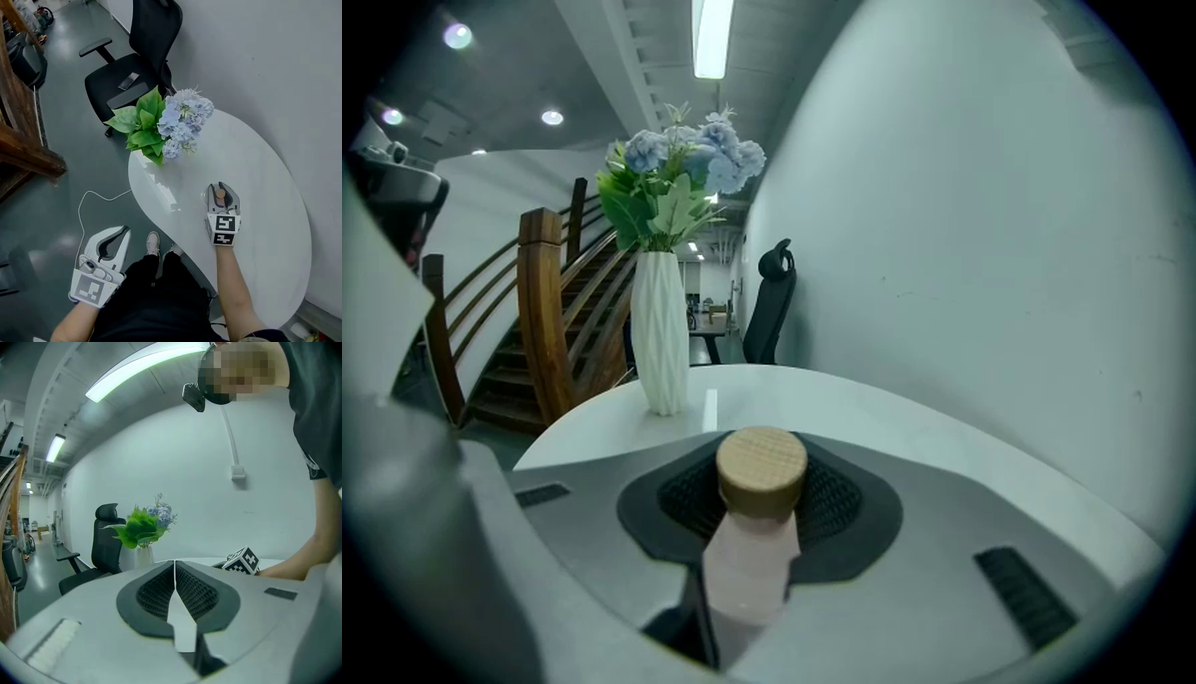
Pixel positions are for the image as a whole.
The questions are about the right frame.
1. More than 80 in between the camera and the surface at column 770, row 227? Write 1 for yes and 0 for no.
0
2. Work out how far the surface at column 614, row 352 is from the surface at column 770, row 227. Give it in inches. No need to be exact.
About 69 in.
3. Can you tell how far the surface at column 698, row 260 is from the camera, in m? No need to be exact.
It's 3.51 m away.
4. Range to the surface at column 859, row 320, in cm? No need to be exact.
The depth is 55 cm.
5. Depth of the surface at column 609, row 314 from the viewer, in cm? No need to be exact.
Its depth is about 149 cm.
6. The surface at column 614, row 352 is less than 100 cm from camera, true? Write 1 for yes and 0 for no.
0
